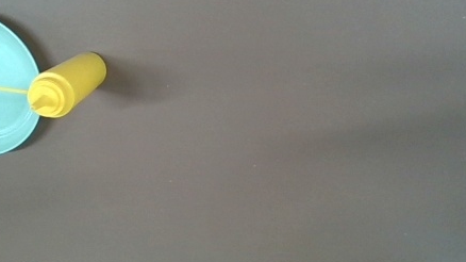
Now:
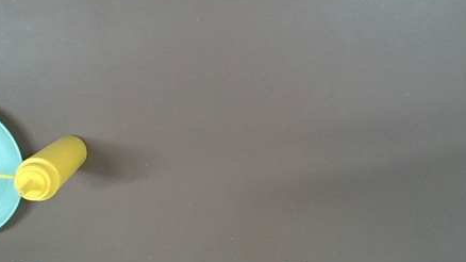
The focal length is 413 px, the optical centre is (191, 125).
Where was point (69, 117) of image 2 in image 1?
[88, 32]
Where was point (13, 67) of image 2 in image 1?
out of view
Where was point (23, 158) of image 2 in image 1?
[39, 73]
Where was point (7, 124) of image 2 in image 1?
[24, 37]
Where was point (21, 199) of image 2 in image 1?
[39, 116]
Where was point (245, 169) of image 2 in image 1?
[273, 95]
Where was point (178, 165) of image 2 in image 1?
[201, 87]
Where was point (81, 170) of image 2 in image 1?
[100, 89]
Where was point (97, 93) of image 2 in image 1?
[117, 6]
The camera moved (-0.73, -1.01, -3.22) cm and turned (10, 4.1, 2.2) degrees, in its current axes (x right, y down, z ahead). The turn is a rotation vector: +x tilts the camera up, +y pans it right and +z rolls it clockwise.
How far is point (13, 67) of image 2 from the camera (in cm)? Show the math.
Match in image 1: out of view, so can't triangulate
Estimated depth ≈ 55.2 cm
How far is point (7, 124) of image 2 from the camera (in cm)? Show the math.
Match in image 1: (24, 37)
Lens distortion: small
With the camera's turn undone = (24, 37) rotated by (-10, -4.1, -2.2) degrees = (-10, 116)
Shift in x = -10 - 7 = -17 px
Pixels from centre = -10 - 191 = -201 px
Depth = (focal length × move right - pixels from centre × move ahead) / shift = (413 × (-0.73) - (-201) × (-3.22)) / (-17) = (-301.49 - 647.22) / (-17) = -948.71 / (-17) = 55.8 cm
